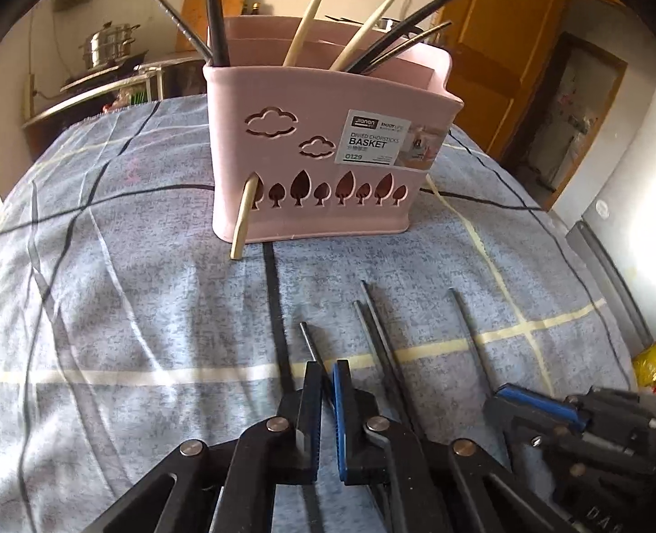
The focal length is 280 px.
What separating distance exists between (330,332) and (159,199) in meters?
0.17

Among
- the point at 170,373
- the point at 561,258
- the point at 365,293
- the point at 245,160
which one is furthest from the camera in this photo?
the point at 561,258

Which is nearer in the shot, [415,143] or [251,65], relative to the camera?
[251,65]

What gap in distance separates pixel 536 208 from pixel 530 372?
28.0cm

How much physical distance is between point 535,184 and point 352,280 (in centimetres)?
377.5

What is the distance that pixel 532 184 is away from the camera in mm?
2618

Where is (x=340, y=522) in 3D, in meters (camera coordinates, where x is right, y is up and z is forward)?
(0.005, -0.107, 0.080)

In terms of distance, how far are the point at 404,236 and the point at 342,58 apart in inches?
5.26

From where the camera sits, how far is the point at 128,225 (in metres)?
0.17

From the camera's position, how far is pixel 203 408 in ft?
0.34

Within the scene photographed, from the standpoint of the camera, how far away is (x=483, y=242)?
0.22 metres

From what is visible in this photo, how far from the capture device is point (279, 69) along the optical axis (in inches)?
4.00

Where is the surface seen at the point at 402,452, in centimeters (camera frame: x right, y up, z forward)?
(2.0, -5.0, 6.1)

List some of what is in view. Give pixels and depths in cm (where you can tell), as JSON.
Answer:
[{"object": "steel pot", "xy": [107, 43]}, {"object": "pink plastic chopstick basket", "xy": [323, 161], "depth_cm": 15.1}, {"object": "paper label", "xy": [380, 138], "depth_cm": 14.7}, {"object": "thin dark chopstick", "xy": [308, 340], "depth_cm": 13.6}]

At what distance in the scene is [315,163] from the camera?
15.1 centimetres

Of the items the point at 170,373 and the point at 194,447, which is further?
the point at 170,373

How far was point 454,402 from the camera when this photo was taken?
0.12m

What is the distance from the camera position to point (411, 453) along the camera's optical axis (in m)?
0.06
